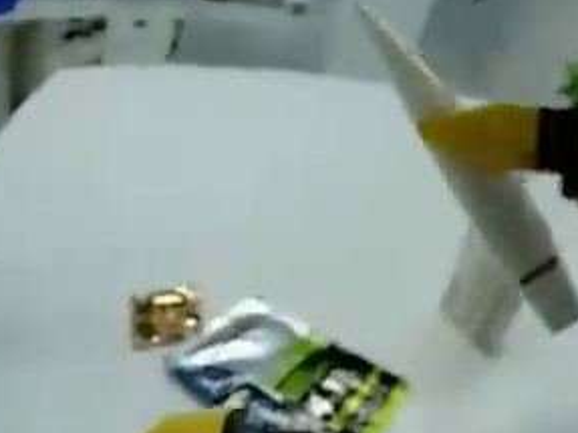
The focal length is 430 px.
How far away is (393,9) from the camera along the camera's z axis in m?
2.661

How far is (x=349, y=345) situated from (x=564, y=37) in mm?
2748

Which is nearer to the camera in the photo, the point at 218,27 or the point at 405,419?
the point at 405,419

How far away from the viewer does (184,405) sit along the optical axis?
0.918 feet

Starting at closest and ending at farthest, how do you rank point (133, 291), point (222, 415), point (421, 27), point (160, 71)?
point (222, 415)
point (133, 291)
point (160, 71)
point (421, 27)

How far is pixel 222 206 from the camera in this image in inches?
20.23

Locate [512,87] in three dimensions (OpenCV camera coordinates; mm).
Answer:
(1496, -931, 2589)

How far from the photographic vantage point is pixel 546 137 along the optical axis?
138 millimetres

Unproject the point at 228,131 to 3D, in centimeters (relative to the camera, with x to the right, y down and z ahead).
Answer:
(-10.9, -13.9, 71.7)

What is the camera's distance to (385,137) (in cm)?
80.4

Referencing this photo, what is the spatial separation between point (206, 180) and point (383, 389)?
0.364 metres

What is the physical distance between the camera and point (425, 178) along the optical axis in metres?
0.665

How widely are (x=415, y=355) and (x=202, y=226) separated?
0.266 meters

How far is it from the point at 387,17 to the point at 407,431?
290.9cm

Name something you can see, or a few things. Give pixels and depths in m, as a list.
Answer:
- white table (182, 196): 0.520 m

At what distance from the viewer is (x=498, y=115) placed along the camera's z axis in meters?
0.149

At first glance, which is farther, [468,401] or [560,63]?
[560,63]

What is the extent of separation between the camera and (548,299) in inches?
6.52
